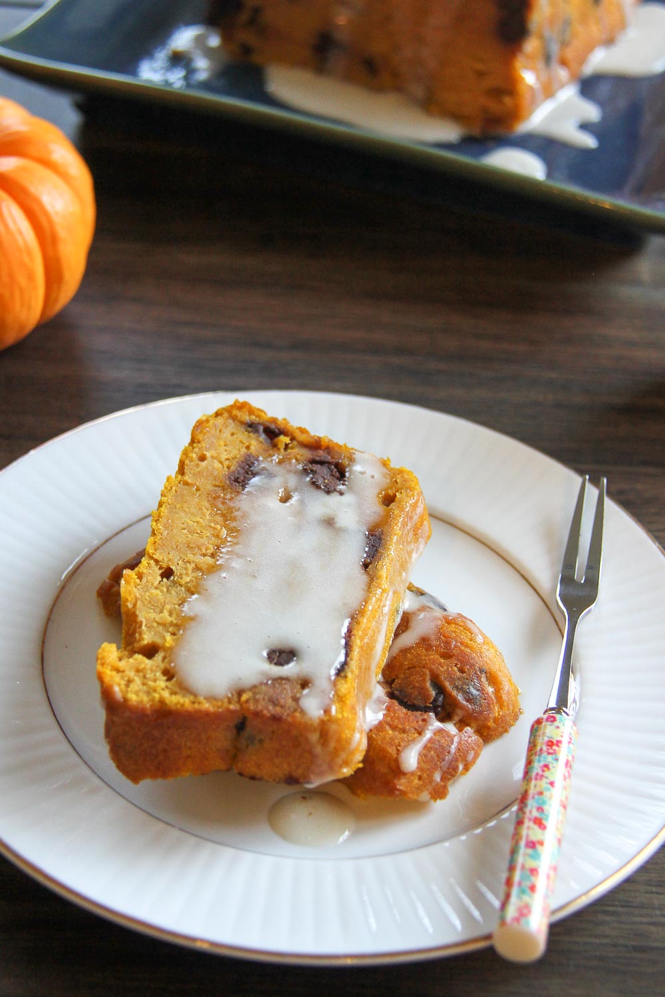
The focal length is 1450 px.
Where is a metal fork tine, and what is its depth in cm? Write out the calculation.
Location: (596, 538)
Opposite edges: (590, 585), (603, 478)
Apparent size = √((603 − 590)² + (585 − 478)²) = 108 px
True size ≈ 3.2 cm
Depth = focal length × true size ÷ apparent size = 1450 × 3.2 ÷ 108 = 43.0 cm
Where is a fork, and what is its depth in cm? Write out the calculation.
Location: (548, 763)
Opposite edges: (517, 958), (604, 480)
Apparent size = √((604 − 517)² + (958 − 480)²) = 486 px
True size ≈ 11.5 cm
Depth = focal length × true size ÷ apparent size = 1450 × 11.5 ÷ 486 = 34.3 cm
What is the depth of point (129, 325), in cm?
56.3
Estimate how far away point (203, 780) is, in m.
0.369
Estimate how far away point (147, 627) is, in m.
0.380
